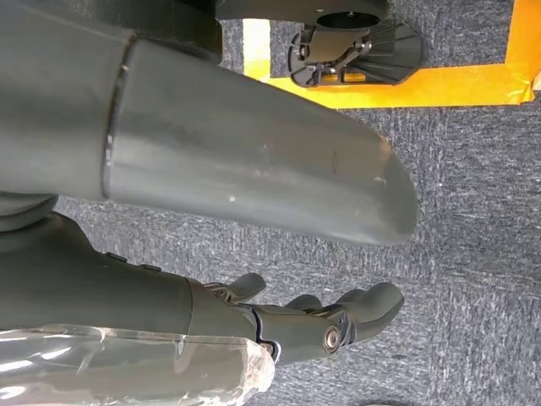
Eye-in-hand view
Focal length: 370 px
Prompt: How far off is the surface at (527, 64) from the surface at (475, 375)?
A. 1.07 metres
B. 0.53 metres
Response: B

Prompt: Depth to the surface at (475, 375), please.
A. 1.25 metres
B. 0.61 metres
Response: B

Prompt: Depth estimate for the surface at (527, 64), please.
A. 0.50 metres
B. 0.27 metres
Response: A

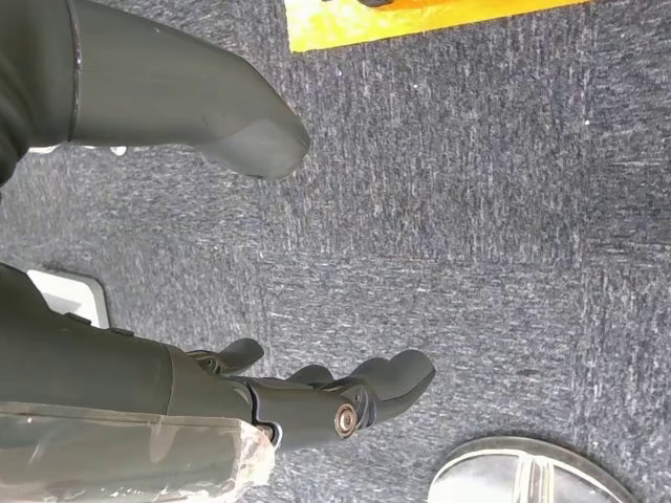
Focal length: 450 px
Prompt: How far off is the surface at (392, 235) from the surface at (623, 22)?
A. 0.25 metres
B. 0.17 metres
C. 0.37 metres
Response: C

Prompt: Depth to the surface at (580, 93), please.
A. 0.25 metres
B. 0.54 metres
C. 2.57 metres
D. 1.18 metres
Response: B

Prompt: Depth estimate for the surface at (379, 228), please.
A. 1.10 metres
B. 0.70 metres
Response: B

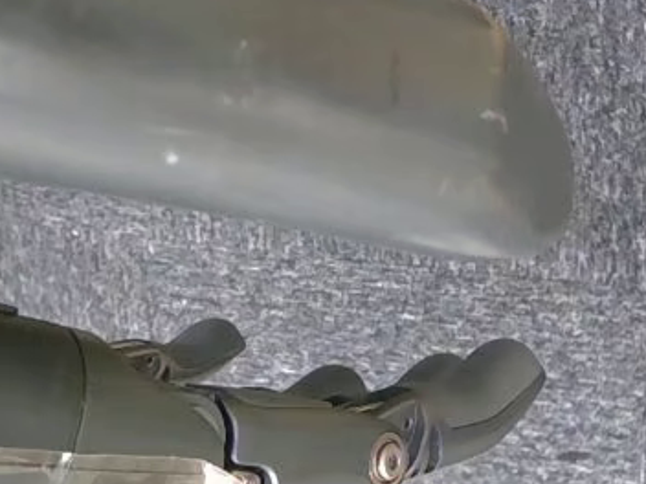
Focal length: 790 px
Prompt: How far off is the surface at (140, 325) from the surface at (384, 275)?
A. 0.60 metres
B. 0.16 metres
C. 0.32 metres
D. 0.09 metres
Response: C

Prompt: Depth to the surface at (120, 274), please.
A. 0.90 metres
B. 2.94 metres
C. 1.62 metres
Response: A

Prompt: Depth estimate for the surface at (140, 325), please.
A. 1.95 metres
B. 0.91 metres
C. 9.05 metres
D. 4.20 metres
Response: B

